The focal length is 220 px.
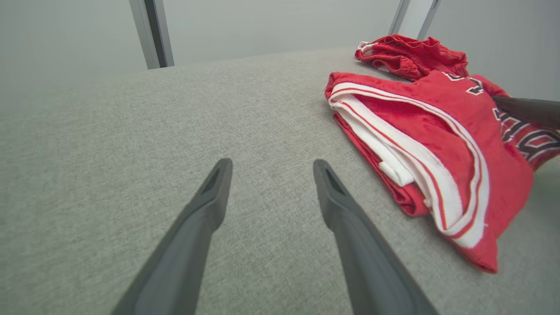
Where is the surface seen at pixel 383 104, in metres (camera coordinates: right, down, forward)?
(0.098, -0.043, 0.202)

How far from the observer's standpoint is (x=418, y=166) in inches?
6.01

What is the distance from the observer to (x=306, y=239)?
0.130m

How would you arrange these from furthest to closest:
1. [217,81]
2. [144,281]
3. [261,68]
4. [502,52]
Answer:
[502,52] > [261,68] > [217,81] > [144,281]

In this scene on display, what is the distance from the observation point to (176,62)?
60.1 centimetres

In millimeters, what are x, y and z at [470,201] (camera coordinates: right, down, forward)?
(129, 35, 140)

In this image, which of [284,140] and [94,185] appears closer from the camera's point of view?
[94,185]

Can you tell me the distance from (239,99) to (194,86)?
0.064 m

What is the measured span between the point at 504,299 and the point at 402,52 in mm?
330

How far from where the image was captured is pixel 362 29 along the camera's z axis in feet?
3.004

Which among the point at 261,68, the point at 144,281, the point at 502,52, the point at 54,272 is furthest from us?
the point at 502,52

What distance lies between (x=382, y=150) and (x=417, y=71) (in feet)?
0.762

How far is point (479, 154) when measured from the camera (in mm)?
162

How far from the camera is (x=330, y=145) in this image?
7.57 inches

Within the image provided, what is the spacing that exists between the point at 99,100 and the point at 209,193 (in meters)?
0.228

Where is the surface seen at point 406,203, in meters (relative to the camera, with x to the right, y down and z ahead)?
(0.090, 0.039, 0.152)

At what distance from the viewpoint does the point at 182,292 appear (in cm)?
5.6

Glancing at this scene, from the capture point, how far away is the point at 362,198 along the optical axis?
6.11 inches

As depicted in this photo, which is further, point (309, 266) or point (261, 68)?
point (261, 68)

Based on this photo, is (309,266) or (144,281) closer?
(144,281)

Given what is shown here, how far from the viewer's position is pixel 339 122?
215mm

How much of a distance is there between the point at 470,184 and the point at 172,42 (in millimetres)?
673

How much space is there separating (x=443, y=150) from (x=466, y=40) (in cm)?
100.2
